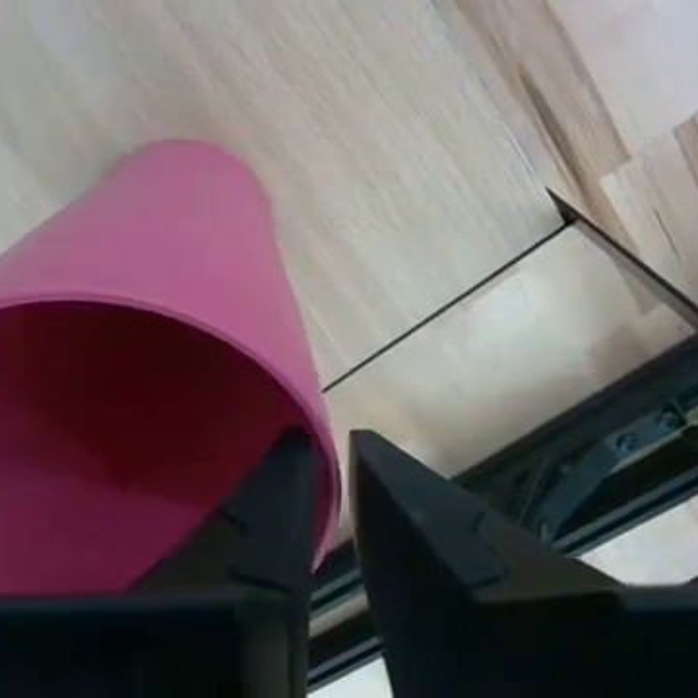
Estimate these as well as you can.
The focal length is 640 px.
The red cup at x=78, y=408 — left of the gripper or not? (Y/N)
Y.

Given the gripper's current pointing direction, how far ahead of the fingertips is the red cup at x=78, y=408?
0.047 m ahead.

